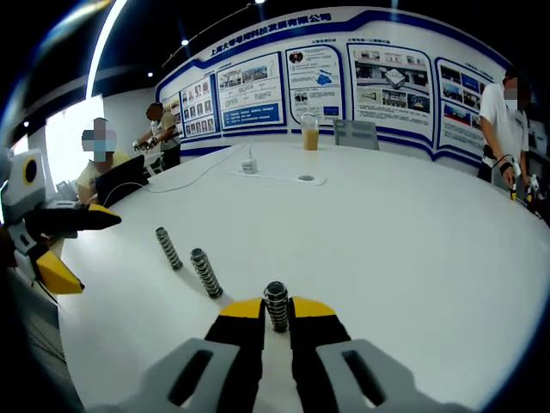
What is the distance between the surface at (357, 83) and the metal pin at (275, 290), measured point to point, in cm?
215.3
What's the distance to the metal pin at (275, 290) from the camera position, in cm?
10.3
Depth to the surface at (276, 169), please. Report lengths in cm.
52.2
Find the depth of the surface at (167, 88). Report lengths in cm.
284.2
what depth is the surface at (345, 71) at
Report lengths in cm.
143.1
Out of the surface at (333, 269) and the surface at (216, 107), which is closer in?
surface at (333, 269)
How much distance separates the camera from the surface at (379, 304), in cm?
13.7
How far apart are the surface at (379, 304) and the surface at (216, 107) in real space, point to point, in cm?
321.6
